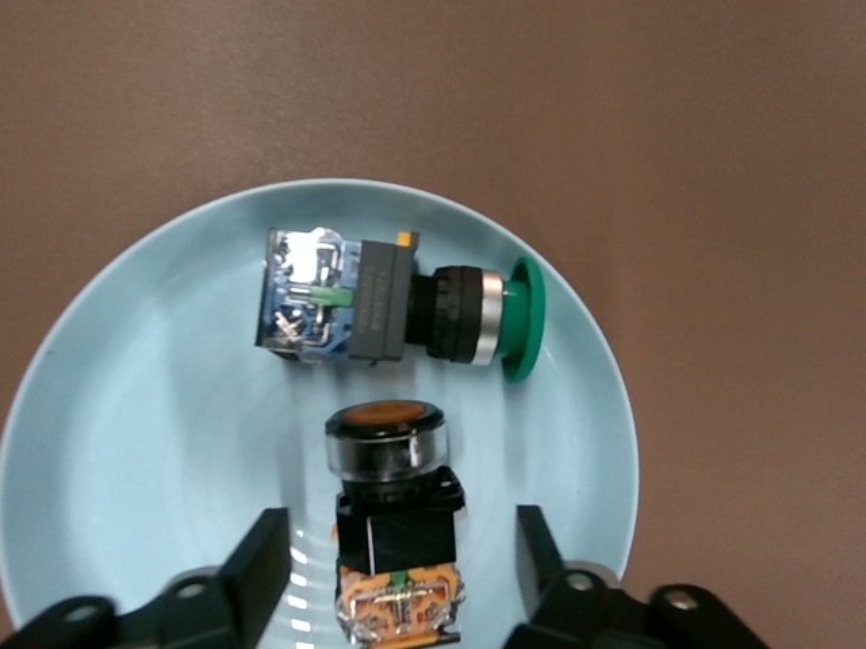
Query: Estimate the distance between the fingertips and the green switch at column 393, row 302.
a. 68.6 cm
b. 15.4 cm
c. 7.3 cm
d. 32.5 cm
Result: c.
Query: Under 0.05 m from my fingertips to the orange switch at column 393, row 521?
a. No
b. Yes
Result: b.
